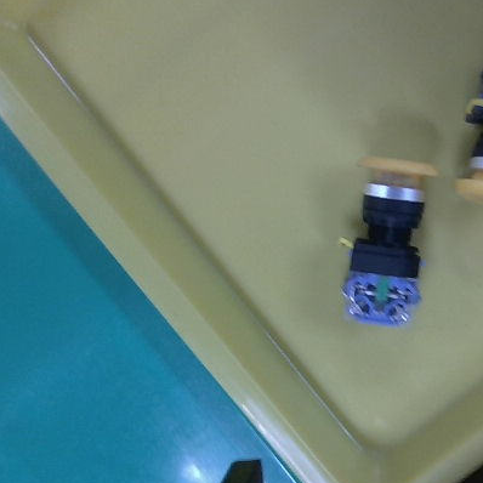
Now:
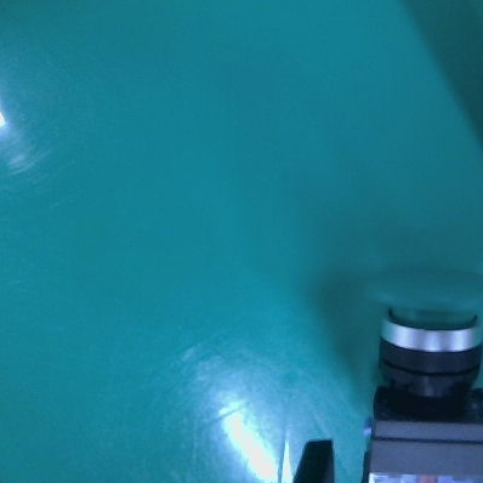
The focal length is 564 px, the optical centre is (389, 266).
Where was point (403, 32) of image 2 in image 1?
[2, 172]
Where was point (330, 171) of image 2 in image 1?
out of view
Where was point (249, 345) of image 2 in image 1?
out of view
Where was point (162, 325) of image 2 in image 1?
out of view
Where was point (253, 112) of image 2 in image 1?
out of view
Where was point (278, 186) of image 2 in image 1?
out of view
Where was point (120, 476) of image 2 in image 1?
out of view
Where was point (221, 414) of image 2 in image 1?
out of view
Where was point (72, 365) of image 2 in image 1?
out of view
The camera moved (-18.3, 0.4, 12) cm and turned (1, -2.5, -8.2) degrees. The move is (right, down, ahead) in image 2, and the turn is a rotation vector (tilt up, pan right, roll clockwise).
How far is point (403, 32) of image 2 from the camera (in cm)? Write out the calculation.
Match in image 1: (2, 172)
Lens distortion: small
Corrected for the turn = (2, 172) rotated by (-1, 2.5, 8.2) degrees = (54, 134)
Disparity in x = 54 - 403 = -349 px
Pixels from centre = 54 - 389 = -335 px
Depth = (focal length · move right - pixels from centre · move ahead) / disparity = (564 · (-18.3) - (-335) · 12) / (-349) = (-10321.2 - (-4020)) / (-349) = -6301.2 / (-349) = 18.1 cm
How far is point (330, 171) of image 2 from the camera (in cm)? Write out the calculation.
Match in image 1: out of view, so can't triangulate
Estimated depth ≈ 18.5 cm
